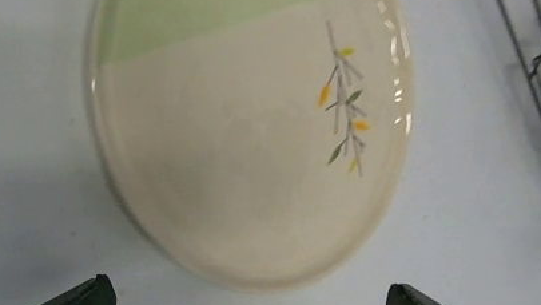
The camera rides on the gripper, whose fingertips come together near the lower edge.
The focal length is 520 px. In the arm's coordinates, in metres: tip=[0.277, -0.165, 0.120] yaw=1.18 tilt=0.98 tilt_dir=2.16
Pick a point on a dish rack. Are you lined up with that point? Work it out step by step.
Dish rack: at (538, 66)
Going straight down, the gripper lands at: (100, 245)
Offset right in the picture ~ 0.373 m
Offset up in the picture ~ 0.123 m
Picture right, in the arm's axes = (cos(yaw), sin(yaw)) = (cos(1.18), sin(1.18)) = (0.381, 0.925)
Picture up, in the arm's axes = (-sin(yaw), cos(yaw)) = (-0.925, 0.381)
Move = offset right * picture right + offset up * picture up = 0.373 * (0.381, 0.925) + 0.123 * (-0.925, 0.381) = (0.028, 0.392) m
Target = tip + move = (0.277, -0.165) + (0.028, 0.392) = (0.305, 0.227) m
Distance to move = sqrt(0.028**2 + 0.392**2) = 0.393 m
Lined up (within 0.02 m)? 0.393 >= 0.02, so no
